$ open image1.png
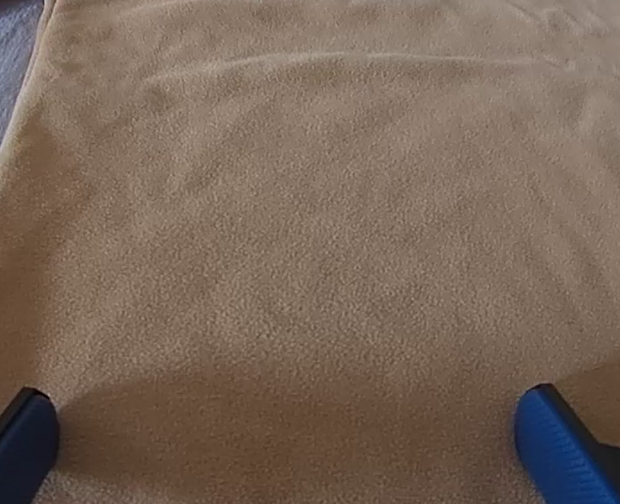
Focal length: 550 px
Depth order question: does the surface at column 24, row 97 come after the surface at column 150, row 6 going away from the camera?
no
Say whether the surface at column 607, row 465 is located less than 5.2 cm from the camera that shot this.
no
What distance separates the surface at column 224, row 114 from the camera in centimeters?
16.1 cm
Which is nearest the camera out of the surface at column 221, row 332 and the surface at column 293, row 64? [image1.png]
the surface at column 221, row 332
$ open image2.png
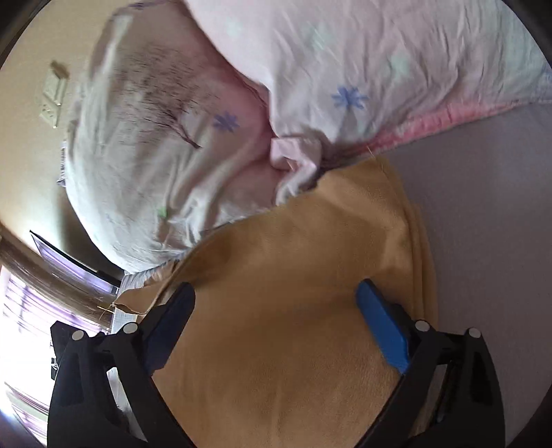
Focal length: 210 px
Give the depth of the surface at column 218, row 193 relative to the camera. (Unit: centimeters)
22.0 cm
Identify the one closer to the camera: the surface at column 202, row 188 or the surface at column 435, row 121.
the surface at column 435, row 121
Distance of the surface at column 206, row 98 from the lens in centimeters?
17.6 cm
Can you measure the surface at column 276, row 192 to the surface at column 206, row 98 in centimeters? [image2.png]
12.4 cm
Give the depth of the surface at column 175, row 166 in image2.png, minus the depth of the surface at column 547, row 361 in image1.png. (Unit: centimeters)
9.0 cm
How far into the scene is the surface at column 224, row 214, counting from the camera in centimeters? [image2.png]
23.6 cm
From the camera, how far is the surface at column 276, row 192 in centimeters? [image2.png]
22.4 cm
